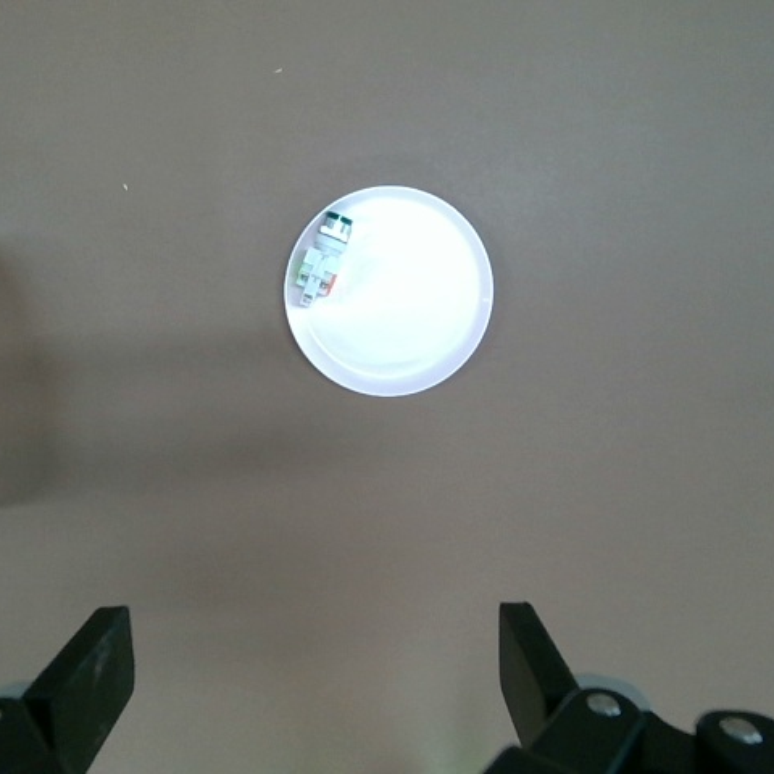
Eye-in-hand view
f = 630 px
the pink plate near x=410, y=305 forward offset from the jaw tips along the gripper's axis: 41.7 centimeters.
hand lateral shift for the pink plate near x=410, y=305: 6.3 centimeters to the right.
tool-frame up/down offset to the pink plate near x=410, y=305: 8.8 centimeters up.
